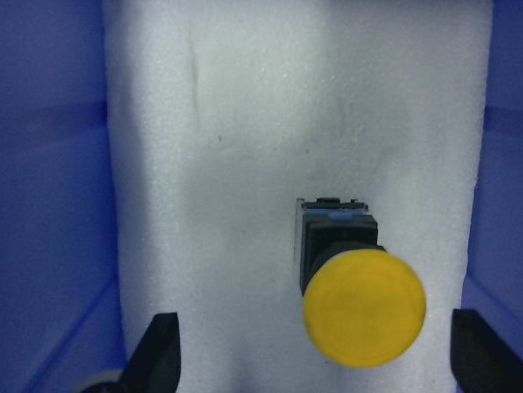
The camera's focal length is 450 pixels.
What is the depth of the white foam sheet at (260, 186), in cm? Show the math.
True size ≈ 16.5 cm
Endpoints: (116, 186), (474, 186)
Size in pixels = 474 - 116 = 358 px
Depth = focal length * true size / size in pixels = 450 * 16.5 / 358 = 20.7 cm
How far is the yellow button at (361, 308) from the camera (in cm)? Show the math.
True size ≈ 3.7 cm
Endpoints: (304, 308), (424, 308)
Size in pixels = 424 - 304 = 120 px
Depth = focal length * true size / size in pixels = 450 * 3.7 / 120 = 13.9 cm
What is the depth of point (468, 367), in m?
0.133
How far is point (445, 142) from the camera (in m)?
0.207
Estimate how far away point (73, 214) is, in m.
0.169
